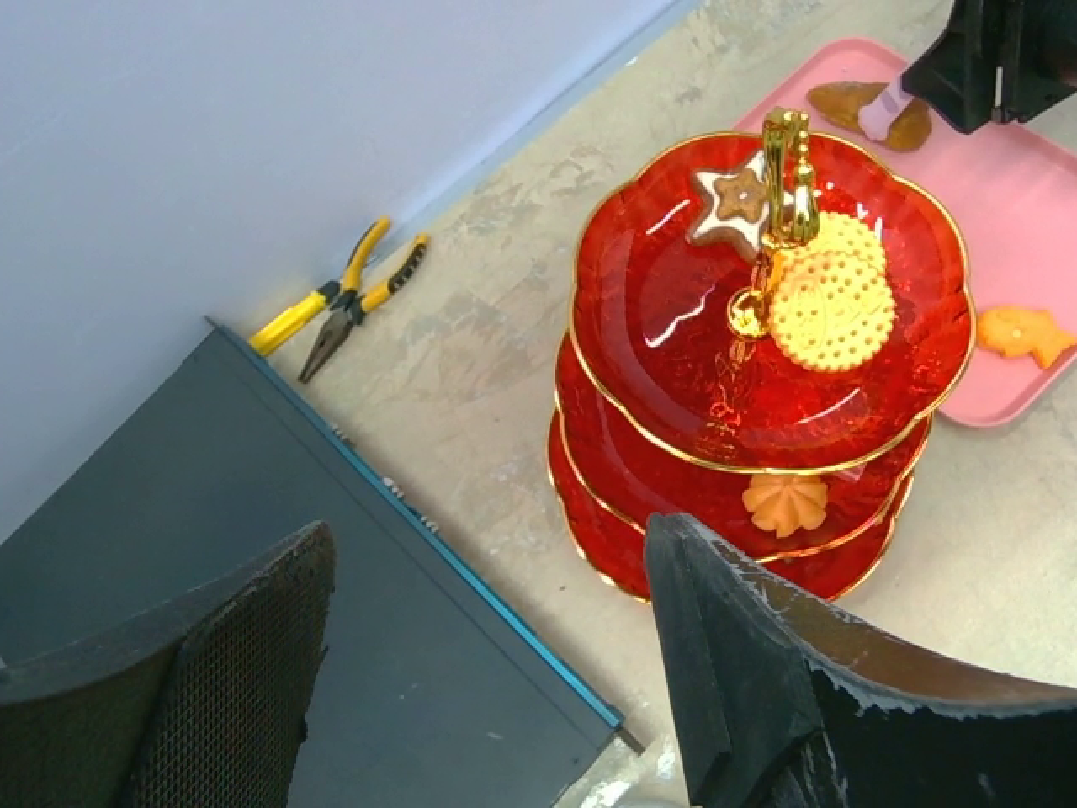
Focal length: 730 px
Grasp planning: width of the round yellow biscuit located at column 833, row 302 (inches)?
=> The breadth of the round yellow biscuit located at column 833, row 302 is about 1.9 inches.
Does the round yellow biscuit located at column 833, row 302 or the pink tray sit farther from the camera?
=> Of the round yellow biscuit located at column 833, row 302 and the pink tray, the more remote from the camera is the pink tray.
